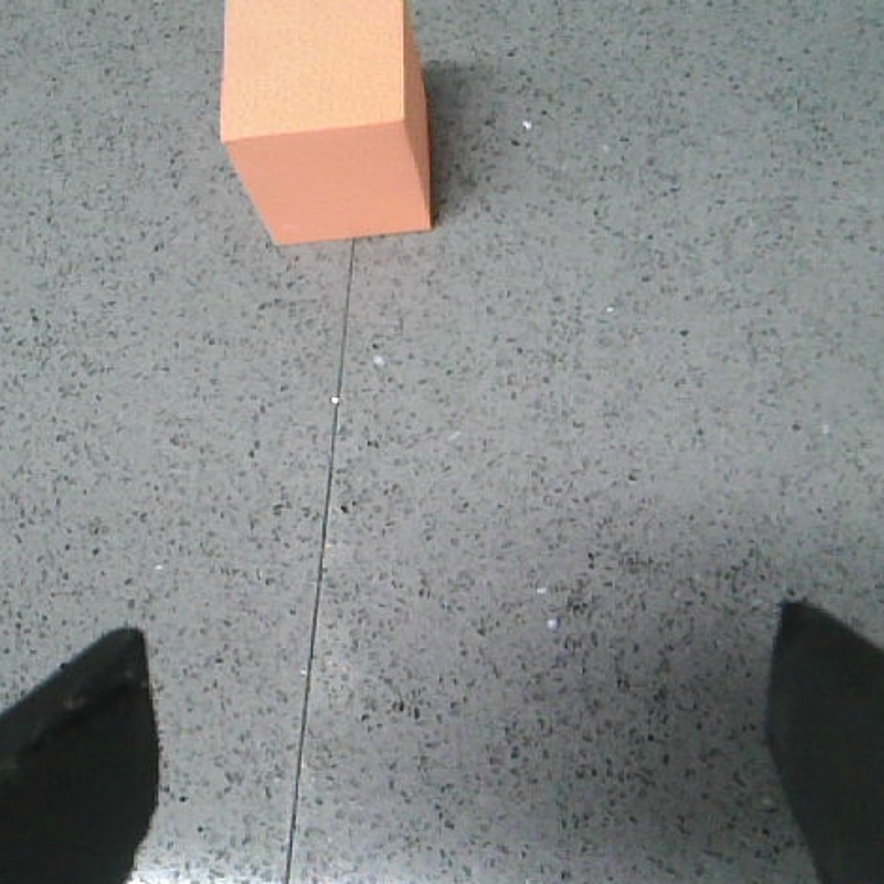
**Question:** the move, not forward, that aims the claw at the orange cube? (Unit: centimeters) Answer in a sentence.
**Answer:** Centering the claw on the orange cube means moving it 4.4 cm left and 6.7 cm up.

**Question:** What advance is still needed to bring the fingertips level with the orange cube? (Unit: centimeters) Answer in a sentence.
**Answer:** The axial distance from the jaws to the orange cube is 22.1 cm.

